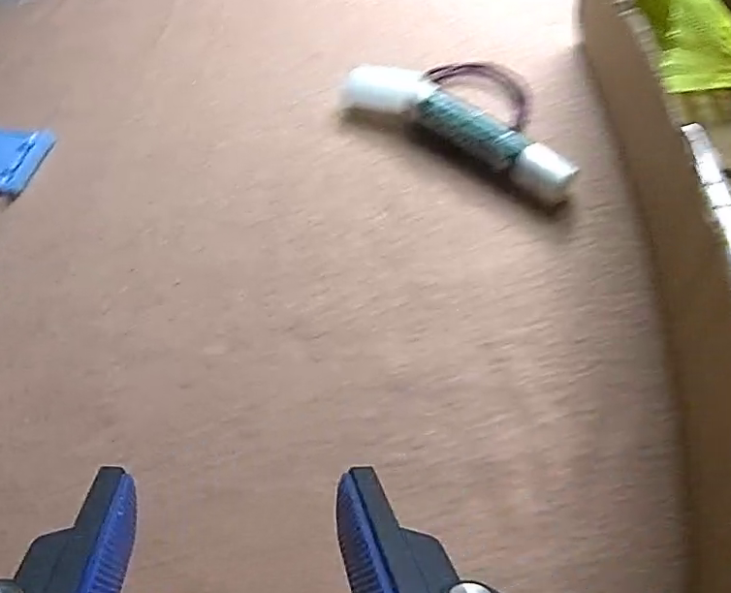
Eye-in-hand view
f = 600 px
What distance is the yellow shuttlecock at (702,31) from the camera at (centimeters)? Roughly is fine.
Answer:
The yellow shuttlecock at (702,31) sits about 18 cm away.
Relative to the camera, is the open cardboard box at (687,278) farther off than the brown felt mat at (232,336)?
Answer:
no
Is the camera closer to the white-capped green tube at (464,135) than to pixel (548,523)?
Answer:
no
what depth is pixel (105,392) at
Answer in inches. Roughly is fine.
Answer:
That's 8 in.
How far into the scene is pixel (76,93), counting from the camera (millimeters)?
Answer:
I'd say 281 mm.
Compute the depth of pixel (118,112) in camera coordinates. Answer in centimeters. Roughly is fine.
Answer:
Roughly 27 cm.
